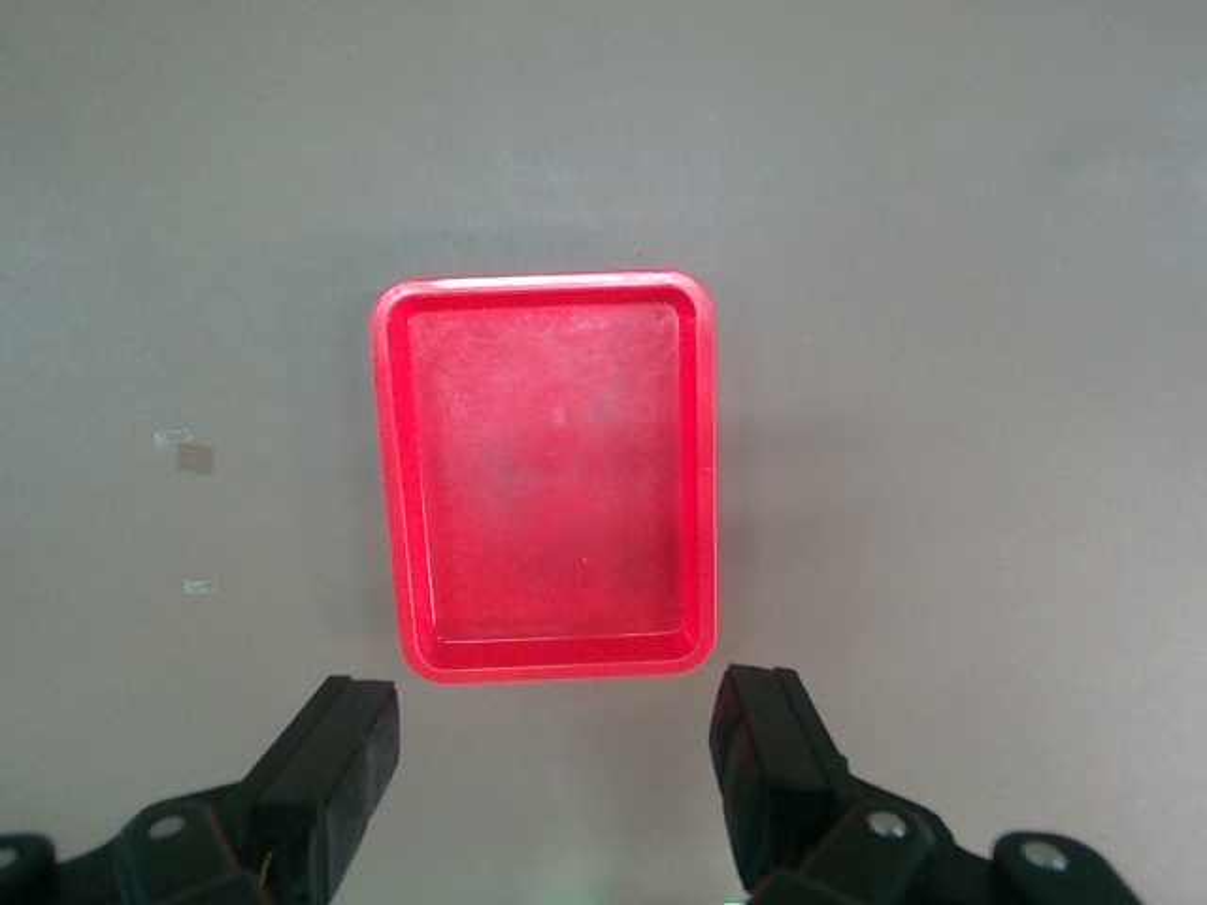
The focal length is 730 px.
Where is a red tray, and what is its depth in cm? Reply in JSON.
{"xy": [547, 404], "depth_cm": 60.0}
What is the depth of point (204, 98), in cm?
55.6
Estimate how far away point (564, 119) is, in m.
0.562
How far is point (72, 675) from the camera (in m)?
0.640
